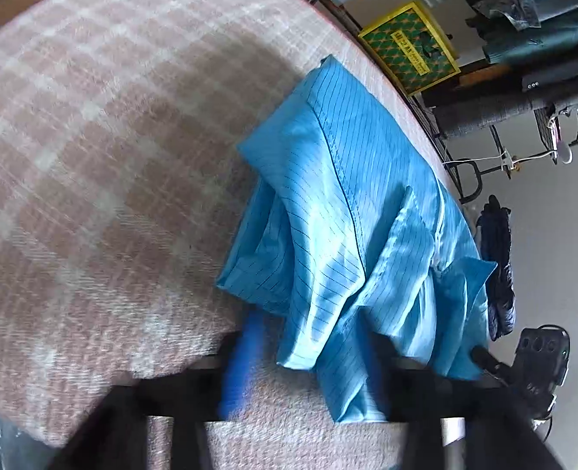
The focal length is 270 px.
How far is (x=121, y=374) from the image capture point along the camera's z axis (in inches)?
3.76

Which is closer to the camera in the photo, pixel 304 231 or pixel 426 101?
pixel 304 231

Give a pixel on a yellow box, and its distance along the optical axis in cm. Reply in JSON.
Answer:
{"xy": [408, 48], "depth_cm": 77.0}

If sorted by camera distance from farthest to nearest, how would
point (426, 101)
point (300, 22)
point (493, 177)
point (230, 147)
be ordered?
point (493, 177), point (426, 101), point (300, 22), point (230, 147)

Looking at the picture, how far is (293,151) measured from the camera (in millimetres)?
131

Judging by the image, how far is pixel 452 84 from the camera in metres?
0.853

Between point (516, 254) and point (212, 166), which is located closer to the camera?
point (212, 166)

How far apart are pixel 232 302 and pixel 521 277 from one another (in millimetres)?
1616

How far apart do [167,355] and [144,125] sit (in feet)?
0.433

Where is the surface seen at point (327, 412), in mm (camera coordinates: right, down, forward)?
(27, 130, 164)

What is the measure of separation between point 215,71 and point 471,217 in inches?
29.83

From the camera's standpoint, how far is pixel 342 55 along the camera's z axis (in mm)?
366

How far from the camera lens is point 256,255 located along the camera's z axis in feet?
0.446

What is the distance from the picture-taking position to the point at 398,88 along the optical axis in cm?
93.1

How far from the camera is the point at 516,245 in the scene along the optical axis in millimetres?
1171

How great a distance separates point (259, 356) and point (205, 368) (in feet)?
0.267

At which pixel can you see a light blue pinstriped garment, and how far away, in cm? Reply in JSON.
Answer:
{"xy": [348, 213], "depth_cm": 13.9}

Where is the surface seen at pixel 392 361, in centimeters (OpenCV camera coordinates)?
(3.4, 4.1, 7.6)

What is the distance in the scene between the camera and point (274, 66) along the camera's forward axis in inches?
9.29
